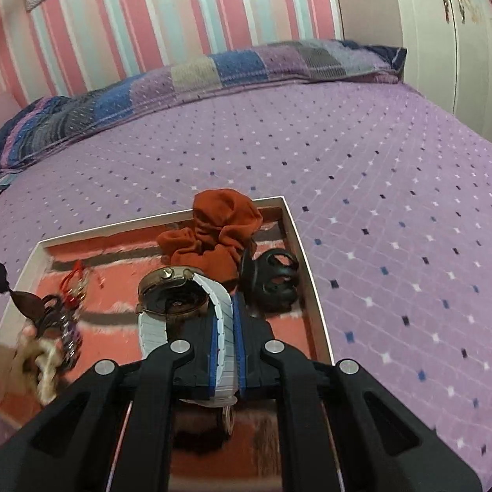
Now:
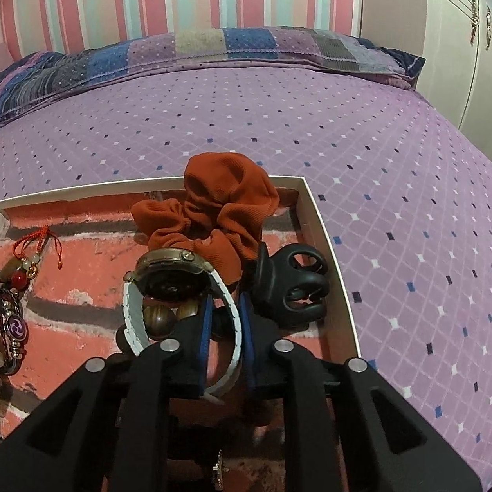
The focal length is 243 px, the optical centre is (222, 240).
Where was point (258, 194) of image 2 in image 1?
[246, 216]
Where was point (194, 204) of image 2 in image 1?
[201, 229]
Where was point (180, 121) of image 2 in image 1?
[186, 158]
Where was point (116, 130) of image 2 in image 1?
[133, 172]
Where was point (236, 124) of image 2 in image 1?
[233, 155]
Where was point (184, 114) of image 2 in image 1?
[189, 151]
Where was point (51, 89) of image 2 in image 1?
[64, 134]
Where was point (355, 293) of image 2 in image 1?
[332, 281]
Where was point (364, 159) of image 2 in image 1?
[346, 167]
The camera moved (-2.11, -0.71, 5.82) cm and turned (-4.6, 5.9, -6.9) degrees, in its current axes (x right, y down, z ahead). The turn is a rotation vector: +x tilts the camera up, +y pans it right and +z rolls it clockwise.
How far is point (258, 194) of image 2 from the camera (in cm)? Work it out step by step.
Same point in image 1: (246, 216)
Lens distortion: small
With the camera's turn undone = (246, 216) rotated by (4.6, -5.9, 6.9) degrees = (225, 198)
Parallax in x = 225 - 258 = -33 px
Pixels from centre = 225 - 222 = 3 px
Depth = (focal length * move right - pixels from centre * move ahead) / parallax = (243 * (-2.11) - 3 * 5.82) / (-33) = (-512.73 - 17.46) / (-33) = -530.19 / (-33) = 16.1 cm
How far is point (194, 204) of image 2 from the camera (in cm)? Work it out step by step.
Same point in image 1: (201, 229)
Lens distortion: small
With the camera's turn undone = (201, 229) rotated by (4.6, -5.9, 6.9) degrees = (178, 205)
Parallax in x = 178 - 194 = -16 px
Pixels from centre = 178 - 222 = -44 px
Depth = (focal length * move right - pixels from centre * move ahead) / parallax = (243 * (-2.11) - (-44) * 5.82) / (-16) = (-512.73 - (-256.08)) / (-16) = -256.65 / (-16) = 16.0 cm
